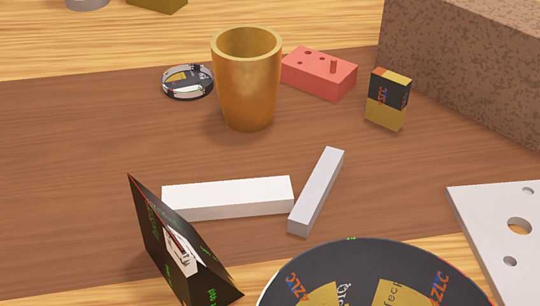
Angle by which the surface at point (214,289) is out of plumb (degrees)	0
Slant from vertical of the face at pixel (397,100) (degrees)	0
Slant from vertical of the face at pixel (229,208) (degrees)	1
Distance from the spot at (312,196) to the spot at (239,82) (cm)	11.1
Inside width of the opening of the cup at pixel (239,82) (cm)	5.1
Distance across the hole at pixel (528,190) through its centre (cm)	0.9
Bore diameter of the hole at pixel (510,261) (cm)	0.9
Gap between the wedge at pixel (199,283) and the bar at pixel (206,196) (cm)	0.4
